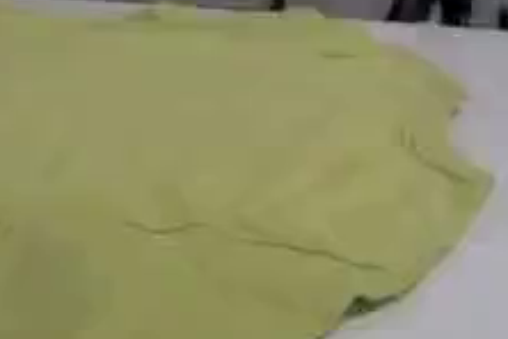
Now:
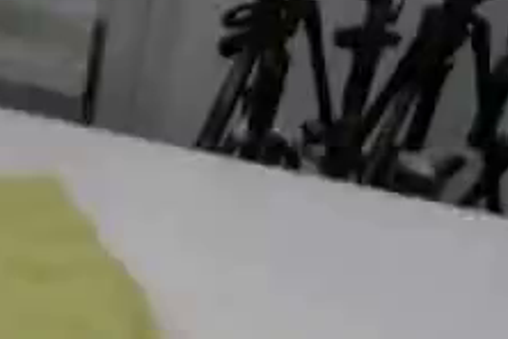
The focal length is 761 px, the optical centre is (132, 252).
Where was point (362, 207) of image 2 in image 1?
out of view
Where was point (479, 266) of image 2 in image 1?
out of view
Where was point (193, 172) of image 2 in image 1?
[443, 43]
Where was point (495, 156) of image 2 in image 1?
out of view
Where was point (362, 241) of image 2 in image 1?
out of view
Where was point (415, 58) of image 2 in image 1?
out of view
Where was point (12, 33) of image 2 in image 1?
out of view
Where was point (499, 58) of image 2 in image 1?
out of view
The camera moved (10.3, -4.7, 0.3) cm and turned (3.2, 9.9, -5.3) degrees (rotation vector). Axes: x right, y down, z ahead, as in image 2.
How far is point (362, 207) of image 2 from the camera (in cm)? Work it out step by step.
Match in image 1: out of view, so can't triangulate
Estimated depth: about 64.6 cm
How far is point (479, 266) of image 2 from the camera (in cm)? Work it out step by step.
Match in image 1: out of view, so can't triangulate
Estimated depth: about 58.3 cm
